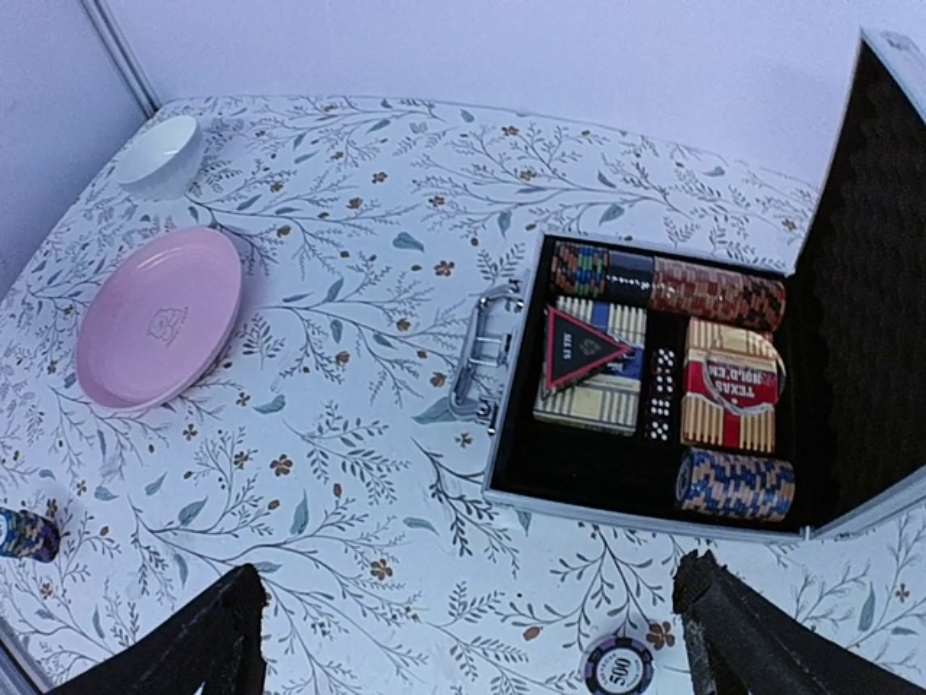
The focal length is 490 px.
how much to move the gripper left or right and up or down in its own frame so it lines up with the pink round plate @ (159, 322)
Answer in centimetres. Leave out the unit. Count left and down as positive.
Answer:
28.8, 6.5
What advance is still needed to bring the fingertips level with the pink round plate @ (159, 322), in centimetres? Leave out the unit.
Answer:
31.4
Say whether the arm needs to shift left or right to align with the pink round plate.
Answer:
left
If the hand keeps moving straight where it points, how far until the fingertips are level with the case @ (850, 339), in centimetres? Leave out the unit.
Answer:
15.0
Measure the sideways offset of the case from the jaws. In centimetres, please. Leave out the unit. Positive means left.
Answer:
-23.0
